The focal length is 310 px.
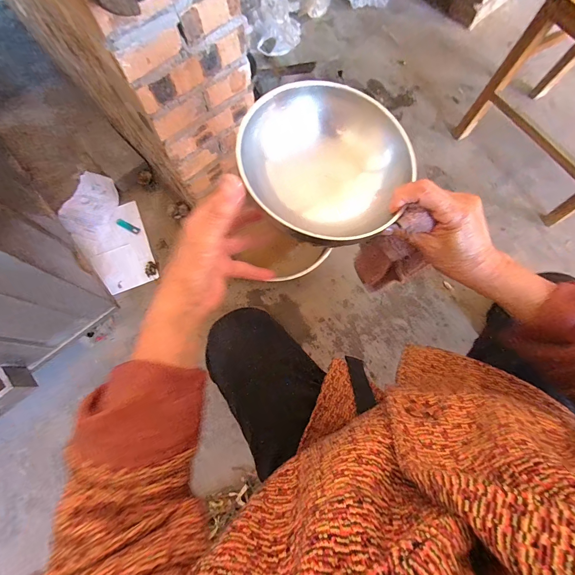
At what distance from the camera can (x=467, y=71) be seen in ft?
3.517

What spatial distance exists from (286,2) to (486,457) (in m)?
1.404

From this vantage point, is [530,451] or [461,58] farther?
[461,58]

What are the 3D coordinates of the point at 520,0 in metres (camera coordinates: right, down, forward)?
(0.907, -1.117, 1.208)

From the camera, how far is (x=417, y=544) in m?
0.148

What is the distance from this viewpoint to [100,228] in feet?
3.024

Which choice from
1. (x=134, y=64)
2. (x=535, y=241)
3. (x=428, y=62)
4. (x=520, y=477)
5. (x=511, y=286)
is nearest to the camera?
(x=520, y=477)

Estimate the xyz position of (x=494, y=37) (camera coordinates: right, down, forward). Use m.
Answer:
(0.793, -0.959, 1.191)

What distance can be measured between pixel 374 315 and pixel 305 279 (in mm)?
212

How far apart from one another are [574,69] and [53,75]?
1638mm

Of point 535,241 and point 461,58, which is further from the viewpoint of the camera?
point 461,58

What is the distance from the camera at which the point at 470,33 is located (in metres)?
1.103

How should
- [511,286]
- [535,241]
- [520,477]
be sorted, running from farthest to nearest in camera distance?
[535,241], [511,286], [520,477]

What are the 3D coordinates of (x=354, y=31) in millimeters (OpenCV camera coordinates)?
(237, -904, 1099)

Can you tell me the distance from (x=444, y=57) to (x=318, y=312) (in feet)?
3.386

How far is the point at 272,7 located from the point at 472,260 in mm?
1241

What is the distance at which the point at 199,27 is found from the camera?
0.509 m

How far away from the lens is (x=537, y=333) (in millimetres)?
306

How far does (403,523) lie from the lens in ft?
0.634

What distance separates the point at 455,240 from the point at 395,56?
115.7cm

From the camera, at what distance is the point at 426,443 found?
23.5cm

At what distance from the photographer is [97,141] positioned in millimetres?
1080
